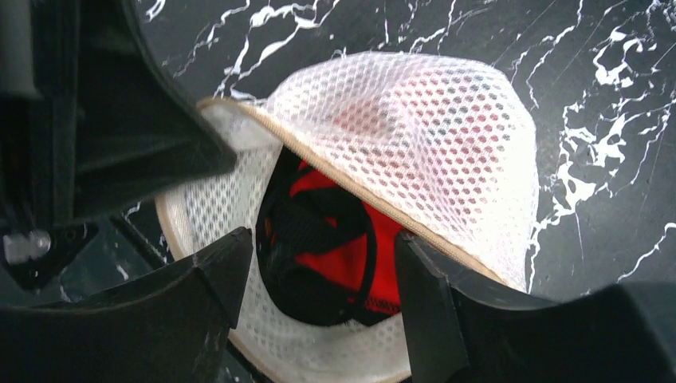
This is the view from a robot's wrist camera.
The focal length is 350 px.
Query: How far do I shift left or right to line up with the white laundry bag near x=409, y=124?
Result: Estimate: 39 millimetres right.
Query: Camera distance of the white laundry bag near x=409, y=124?
Result: Its depth is about 148 millimetres.
